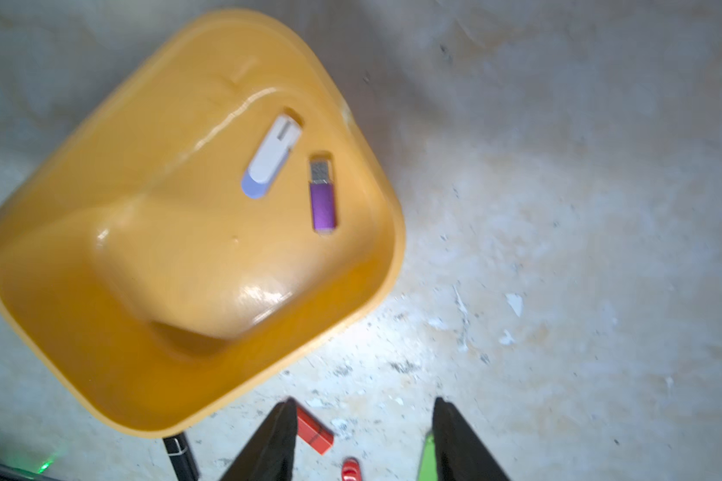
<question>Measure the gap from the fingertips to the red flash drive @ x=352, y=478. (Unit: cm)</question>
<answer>22.4 centimeters</answer>
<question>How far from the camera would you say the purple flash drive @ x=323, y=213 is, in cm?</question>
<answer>21.3 centimeters</answer>
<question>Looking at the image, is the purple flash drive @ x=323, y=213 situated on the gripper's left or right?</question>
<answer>left</answer>
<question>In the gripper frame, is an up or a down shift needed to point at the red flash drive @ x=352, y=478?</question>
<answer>down</answer>
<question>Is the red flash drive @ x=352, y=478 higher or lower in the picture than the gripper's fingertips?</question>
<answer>lower</answer>
